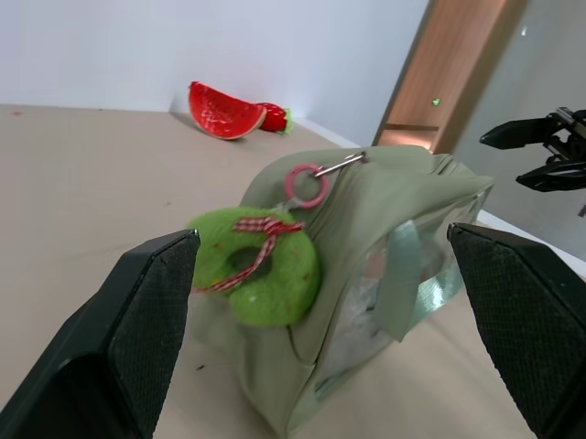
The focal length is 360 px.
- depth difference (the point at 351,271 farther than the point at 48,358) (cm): 10.7
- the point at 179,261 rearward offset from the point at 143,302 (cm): 2.0
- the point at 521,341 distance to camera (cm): 7.1
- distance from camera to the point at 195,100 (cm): 64.7
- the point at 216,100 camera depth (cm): 64.7
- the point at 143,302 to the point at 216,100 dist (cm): 63.4
